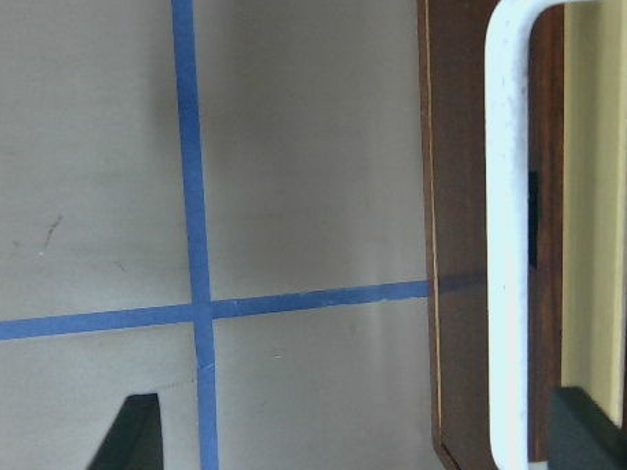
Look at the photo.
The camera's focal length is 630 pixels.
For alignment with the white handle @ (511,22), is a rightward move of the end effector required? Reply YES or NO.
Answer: YES
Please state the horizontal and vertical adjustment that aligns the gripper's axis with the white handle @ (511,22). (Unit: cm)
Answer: You'd move 5 cm right and 10 cm up.
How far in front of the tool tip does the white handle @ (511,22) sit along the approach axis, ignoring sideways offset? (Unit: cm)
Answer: Looks like 3 cm.
